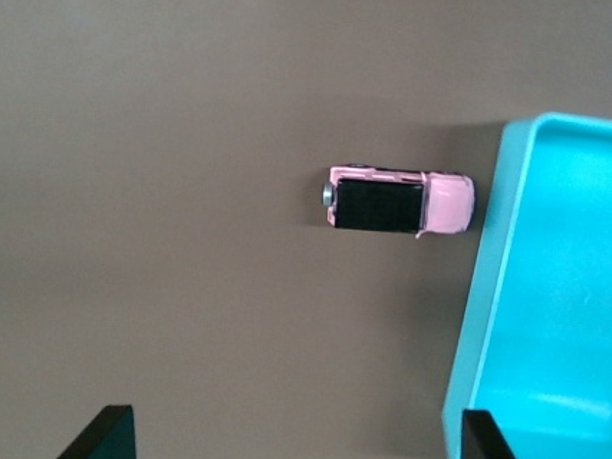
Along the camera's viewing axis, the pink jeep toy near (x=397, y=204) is 45.3 centimeters out.
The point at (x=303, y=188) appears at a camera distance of 50.8 centimeters.
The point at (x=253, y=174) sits 50.8 centimeters from the camera.
